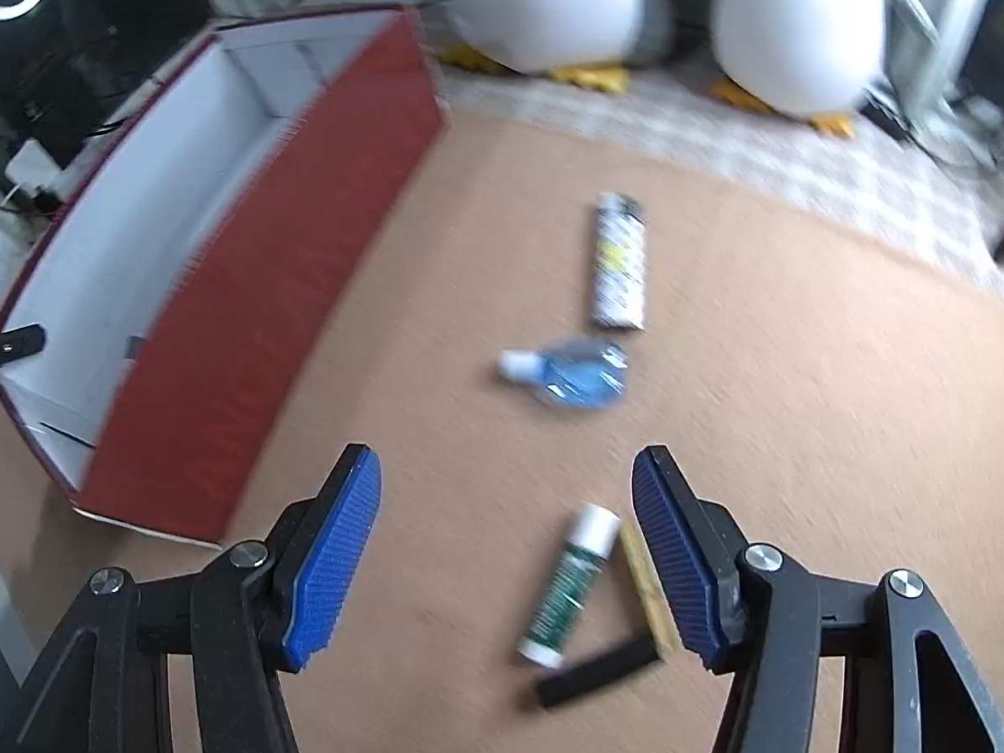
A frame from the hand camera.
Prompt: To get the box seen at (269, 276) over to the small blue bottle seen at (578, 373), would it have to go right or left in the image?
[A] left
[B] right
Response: [B]

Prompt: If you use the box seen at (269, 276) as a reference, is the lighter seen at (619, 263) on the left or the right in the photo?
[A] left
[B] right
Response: [B]

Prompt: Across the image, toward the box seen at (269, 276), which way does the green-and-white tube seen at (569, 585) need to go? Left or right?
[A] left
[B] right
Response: [A]

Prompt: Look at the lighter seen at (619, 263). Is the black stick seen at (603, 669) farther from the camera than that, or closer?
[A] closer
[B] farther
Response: [A]

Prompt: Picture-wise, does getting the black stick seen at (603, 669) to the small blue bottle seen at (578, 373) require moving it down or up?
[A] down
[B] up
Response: [B]

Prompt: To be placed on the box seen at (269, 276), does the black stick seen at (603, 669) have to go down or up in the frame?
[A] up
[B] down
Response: [A]

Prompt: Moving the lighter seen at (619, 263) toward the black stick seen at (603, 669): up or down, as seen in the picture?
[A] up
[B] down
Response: [B]

